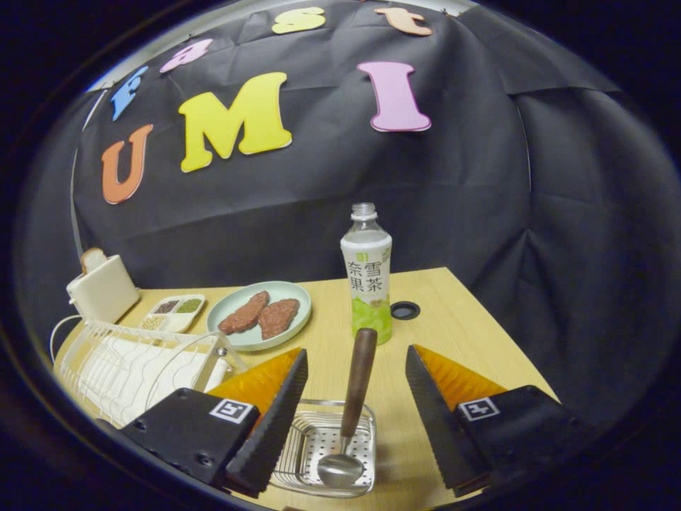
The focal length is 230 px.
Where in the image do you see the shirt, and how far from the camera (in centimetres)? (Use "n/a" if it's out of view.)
n/a

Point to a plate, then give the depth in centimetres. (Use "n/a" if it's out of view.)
(260,314), 37 cm

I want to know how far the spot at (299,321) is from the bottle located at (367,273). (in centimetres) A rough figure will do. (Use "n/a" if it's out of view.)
Approx. 18 cm

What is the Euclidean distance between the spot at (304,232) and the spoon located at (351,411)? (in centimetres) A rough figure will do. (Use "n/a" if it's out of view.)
Approx. 52 cm

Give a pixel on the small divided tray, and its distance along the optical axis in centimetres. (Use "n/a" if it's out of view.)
(175,312), 40 cm

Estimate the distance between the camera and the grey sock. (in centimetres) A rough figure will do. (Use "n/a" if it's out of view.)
n/a

